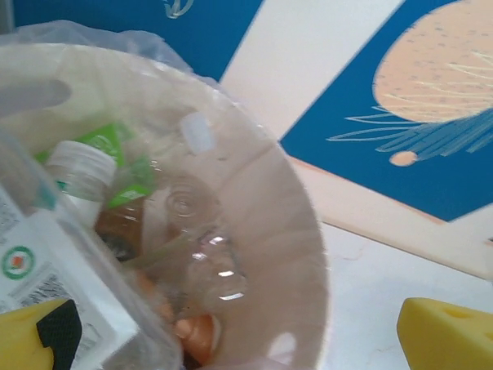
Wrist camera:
Q1. The white-labelled bottle at x=82, y=169: how far in front of the fingers, along the direction the hand points?
A1. about 13.9 cm

Q2. Does the extended centerline of the gripper come within 5.1 cm of the white-labelled bottle at x=82, y=169?
A2. no

